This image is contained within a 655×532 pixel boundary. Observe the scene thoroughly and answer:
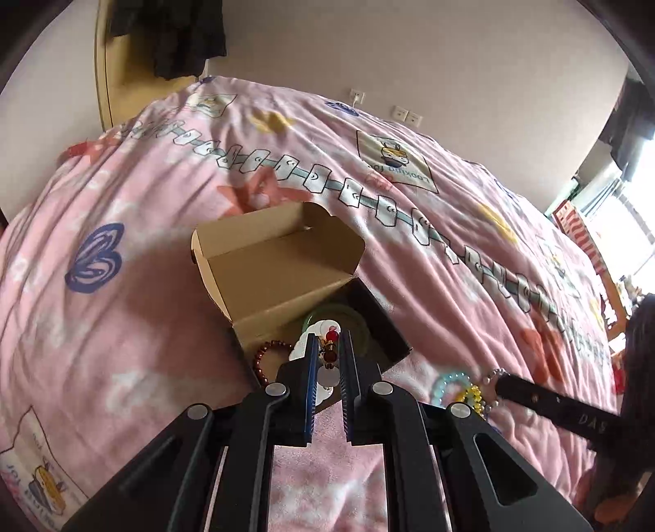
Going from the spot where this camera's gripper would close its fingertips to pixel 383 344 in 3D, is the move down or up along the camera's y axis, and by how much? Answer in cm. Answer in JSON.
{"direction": "down", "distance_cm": 3.5}

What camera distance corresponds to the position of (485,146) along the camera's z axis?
3.976 ft

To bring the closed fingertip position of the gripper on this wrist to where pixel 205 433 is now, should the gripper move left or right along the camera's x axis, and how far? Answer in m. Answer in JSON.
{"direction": "left", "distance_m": 0.033}

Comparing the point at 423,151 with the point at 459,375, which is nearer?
the point at 459,375

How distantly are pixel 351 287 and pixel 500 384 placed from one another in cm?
18.7

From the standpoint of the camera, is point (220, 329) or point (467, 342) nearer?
point (220, 329)

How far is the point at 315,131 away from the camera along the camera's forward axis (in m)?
0.502

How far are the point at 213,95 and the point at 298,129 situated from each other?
395mm

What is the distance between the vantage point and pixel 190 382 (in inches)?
8.02

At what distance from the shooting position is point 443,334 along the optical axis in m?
0.279

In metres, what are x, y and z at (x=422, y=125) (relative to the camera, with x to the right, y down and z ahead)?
(0.609, -0.986, 1.279)

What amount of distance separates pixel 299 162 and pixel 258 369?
0.350m

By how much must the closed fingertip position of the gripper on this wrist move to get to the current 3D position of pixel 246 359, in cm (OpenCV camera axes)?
(-7.3, 3.7, 8.6)

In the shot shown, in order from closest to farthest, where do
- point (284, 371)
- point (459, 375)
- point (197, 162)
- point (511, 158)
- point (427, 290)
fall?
1. point (284, 371)
2. point (459, 375)
3. point (427, 290)
4. point (197, 162)
5. point (511, 158)

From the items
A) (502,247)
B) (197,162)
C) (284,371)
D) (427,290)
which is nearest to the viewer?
(284,371)

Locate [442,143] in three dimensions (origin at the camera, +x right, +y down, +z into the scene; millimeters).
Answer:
(752, -891, 1317)

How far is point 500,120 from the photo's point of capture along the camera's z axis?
1041 millimetres

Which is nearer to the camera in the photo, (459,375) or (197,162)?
(459,375)

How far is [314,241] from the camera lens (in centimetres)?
31.1

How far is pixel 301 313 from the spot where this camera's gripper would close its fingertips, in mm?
137

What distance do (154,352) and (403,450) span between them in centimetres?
25.1

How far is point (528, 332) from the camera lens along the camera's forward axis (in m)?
0.318

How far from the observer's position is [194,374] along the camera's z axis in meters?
0.209

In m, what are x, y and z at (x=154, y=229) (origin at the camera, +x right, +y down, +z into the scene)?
(-0.235, -0.071, 0.281)

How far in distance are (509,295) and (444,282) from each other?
15.7 cm

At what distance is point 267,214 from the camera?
295mm

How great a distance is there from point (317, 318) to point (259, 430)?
21.6cm
